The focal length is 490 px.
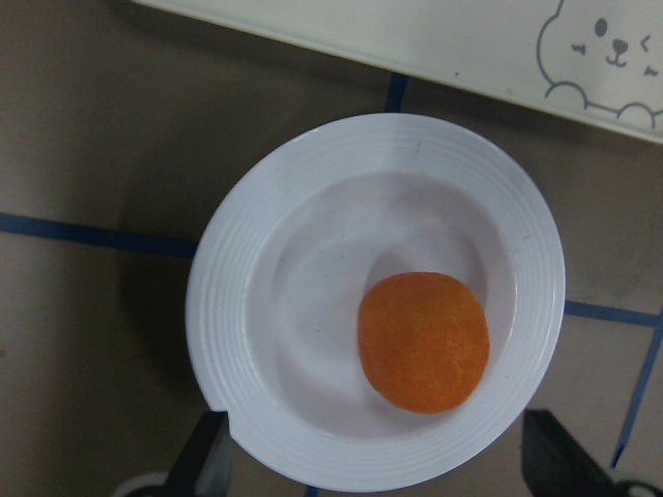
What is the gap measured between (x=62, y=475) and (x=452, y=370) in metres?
0.22

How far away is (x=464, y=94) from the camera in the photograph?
264 millimetres

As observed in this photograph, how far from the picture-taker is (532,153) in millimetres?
285

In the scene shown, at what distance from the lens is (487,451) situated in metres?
0.34

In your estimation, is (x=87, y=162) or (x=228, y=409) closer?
(x=87, y=162)

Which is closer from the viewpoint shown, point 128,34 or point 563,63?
point 128,34

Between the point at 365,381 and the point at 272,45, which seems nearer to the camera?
the point at 272,45

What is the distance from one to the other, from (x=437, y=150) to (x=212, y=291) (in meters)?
0.13

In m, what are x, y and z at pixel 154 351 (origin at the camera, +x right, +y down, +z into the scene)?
(-0.097, 0.055, 0.254)

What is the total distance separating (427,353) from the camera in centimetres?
24.4

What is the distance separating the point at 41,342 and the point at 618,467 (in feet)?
1.39

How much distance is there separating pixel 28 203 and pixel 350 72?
164 mm

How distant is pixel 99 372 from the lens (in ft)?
0.82

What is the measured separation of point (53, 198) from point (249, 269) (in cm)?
9.5

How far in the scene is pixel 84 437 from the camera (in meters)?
0.26

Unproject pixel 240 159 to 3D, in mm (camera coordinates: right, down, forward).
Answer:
(-49, -43, 239)

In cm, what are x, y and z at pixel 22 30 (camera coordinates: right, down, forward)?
(-13.3, -9.1, 20.1)

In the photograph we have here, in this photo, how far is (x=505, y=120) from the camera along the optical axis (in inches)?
10.78

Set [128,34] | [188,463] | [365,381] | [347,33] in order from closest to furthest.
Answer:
[188,463] < [128,34] < [347,33] < [365,381]

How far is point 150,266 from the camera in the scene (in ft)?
0.79

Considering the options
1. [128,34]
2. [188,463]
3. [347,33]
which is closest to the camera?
[188,463]

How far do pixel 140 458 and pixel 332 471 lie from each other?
0.11 meters

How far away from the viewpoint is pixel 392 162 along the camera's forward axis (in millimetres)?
251
